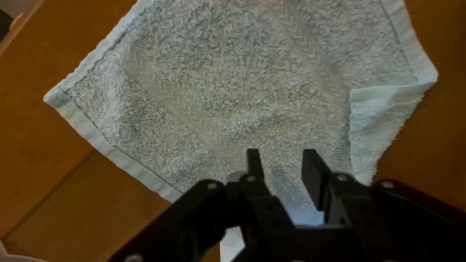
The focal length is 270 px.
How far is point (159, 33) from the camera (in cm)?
17.1
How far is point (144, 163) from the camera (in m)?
0.21
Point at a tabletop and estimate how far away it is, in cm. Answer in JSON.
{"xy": [40, 175], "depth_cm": 21.0}
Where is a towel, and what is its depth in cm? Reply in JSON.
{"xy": [218, 109], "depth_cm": 19.9}
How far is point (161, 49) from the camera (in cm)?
17.5
